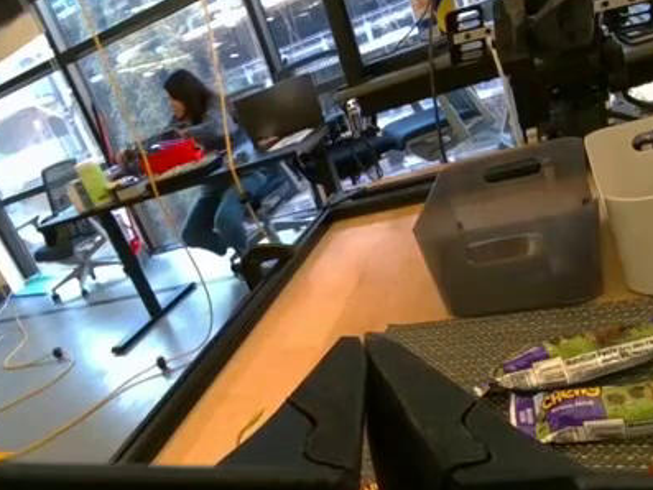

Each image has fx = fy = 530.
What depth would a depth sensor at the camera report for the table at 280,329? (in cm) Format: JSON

{"value_cm": 54.7}

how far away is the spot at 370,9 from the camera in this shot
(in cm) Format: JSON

{"value_cm": 294.3}

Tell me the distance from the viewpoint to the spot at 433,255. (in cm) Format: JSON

{"value_cm": 44.9}

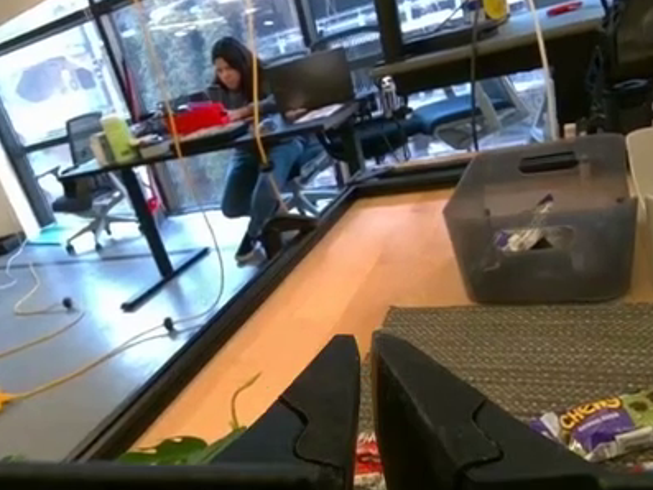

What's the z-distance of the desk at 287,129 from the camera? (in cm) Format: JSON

{"value_cm": 210.5}

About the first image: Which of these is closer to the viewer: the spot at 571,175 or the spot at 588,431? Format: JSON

{"value": "spot at 588,431"}

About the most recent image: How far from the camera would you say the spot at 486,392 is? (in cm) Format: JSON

{"value_cm": 34.9}

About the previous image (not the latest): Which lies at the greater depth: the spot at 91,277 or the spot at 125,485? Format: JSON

{"value": "spot at 91,277"}

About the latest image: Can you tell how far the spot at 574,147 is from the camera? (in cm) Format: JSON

{"value_cm": 55.5}

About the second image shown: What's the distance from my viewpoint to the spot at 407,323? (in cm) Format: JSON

{"value_cm": 45.3}

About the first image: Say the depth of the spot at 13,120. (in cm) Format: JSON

{"value_cm": 393.4}

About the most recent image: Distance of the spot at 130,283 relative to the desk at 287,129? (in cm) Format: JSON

{"value_cm": 163.3}

